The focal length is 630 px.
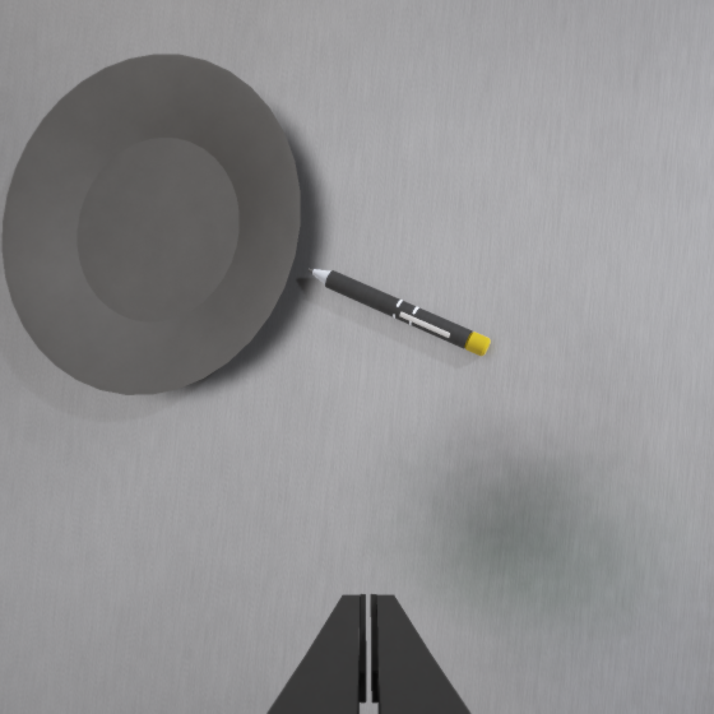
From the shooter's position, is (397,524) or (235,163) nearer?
(397,524)

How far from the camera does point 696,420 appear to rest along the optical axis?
0.788ft

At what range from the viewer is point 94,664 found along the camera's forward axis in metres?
0.31

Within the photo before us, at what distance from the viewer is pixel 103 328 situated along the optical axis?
307mm

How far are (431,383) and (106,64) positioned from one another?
23.5cm

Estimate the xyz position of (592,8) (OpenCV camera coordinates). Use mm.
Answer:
(97, -143, 258)

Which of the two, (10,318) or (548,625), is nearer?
(548,625)

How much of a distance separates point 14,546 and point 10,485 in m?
0.03

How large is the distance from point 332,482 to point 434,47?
197 mm

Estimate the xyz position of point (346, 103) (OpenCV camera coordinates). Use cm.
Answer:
(-0.5, -11.5, 28.6)

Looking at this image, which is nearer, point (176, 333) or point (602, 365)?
point (602, 365)

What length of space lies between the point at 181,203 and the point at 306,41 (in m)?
0.10

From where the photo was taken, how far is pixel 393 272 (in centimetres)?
27.6

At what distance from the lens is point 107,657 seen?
0.31 metres

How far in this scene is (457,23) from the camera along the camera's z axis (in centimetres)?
27.4

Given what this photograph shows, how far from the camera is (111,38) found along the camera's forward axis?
324mm

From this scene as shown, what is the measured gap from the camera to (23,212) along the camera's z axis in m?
0.32
